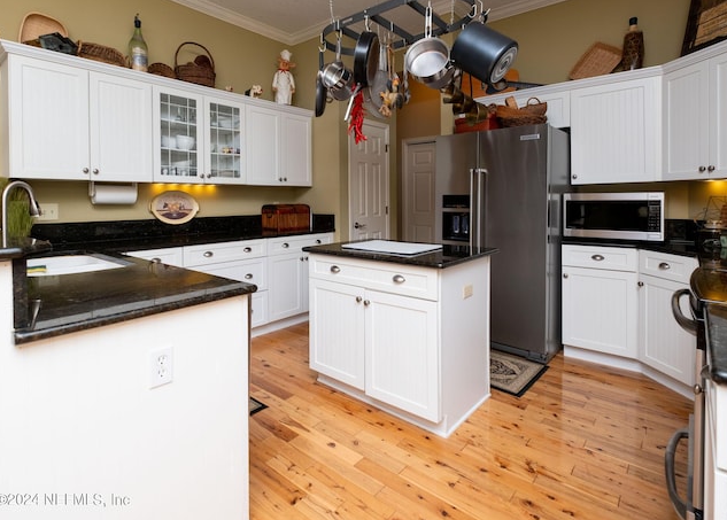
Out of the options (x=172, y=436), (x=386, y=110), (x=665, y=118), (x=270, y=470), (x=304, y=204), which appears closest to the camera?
(x=172, y=436)

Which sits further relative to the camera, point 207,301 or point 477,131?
point 477,131

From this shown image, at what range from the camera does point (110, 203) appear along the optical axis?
3303 millimetres

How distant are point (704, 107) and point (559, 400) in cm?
200

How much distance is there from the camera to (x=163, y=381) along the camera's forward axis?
4.03 feet

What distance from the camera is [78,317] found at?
1056 millimetres

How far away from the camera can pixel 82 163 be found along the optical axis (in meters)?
2.88

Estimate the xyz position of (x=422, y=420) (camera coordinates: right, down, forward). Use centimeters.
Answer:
(32, 86, 226)

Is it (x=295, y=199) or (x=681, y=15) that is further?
(x=295, y=199)

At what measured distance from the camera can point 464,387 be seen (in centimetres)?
233

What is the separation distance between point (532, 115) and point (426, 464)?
99.9 inches

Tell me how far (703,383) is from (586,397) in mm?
1600

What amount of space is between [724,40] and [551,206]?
131 cm

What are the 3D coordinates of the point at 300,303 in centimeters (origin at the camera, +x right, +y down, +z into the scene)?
(-63, 43, 418)

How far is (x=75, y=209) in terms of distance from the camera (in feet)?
10.4

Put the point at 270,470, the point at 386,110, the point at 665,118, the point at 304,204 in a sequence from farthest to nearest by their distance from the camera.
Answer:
the point at 304,204
the point at 665,118
the point at 386,110
the point at 270,470

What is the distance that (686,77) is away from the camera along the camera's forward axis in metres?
2.69

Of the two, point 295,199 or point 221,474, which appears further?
point 295,199

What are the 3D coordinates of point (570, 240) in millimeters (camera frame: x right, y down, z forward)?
(1560, -147, 3172)

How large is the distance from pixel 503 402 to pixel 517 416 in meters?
0.18

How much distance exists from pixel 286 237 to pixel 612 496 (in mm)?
3103

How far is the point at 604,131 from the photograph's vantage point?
3091 mm

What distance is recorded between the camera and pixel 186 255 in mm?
3260
